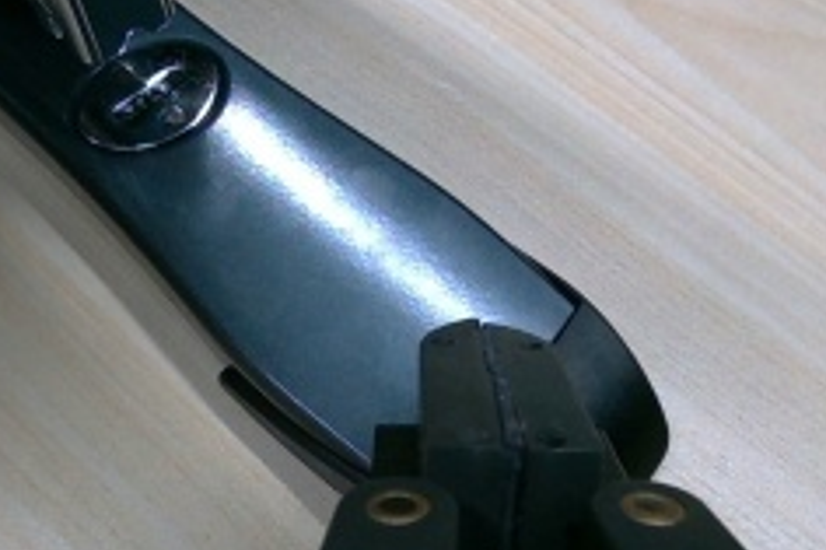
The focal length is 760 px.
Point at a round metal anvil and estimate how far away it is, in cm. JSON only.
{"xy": [148, 92], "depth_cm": 13.7}
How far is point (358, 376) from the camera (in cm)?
11.6
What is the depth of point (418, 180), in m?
0.134
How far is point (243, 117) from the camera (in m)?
0.136
